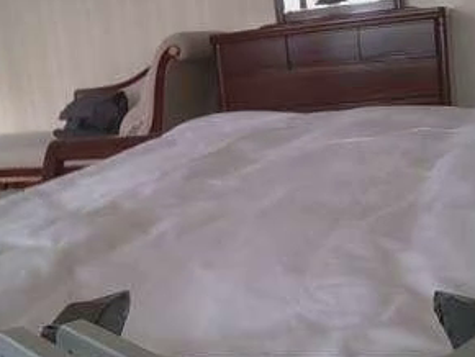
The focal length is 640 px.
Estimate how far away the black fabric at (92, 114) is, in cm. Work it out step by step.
Real size ≈ 37.8 cm
Edge pixels: (61, 118), (126, 111)
Apparent size = √((126 - 61)² + (118 - 111)²) = 65 px
Depth = focal length × real size / apparent size = 640 × 37.8 / 65 = 372.2 cm
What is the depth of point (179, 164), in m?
1.00
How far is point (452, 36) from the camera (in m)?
3.29
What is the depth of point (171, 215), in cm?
74.2
